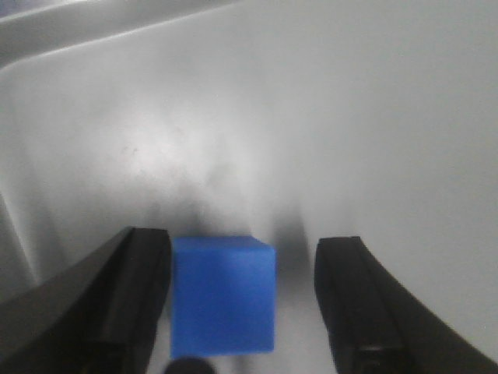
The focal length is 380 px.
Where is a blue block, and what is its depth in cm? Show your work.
Pixel: (223, 276)
Edges: (173, 297), (275, 297)
Size in the image = 275 - 173 = 102 px
True size: about 3.5 cm
Distance from the camera = focal length * true size / size in the image = 380 * 3.5 / 102 = 13.0 cm
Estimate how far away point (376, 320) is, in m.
0.080
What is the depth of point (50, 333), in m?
0.065
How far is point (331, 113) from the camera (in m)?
0.182
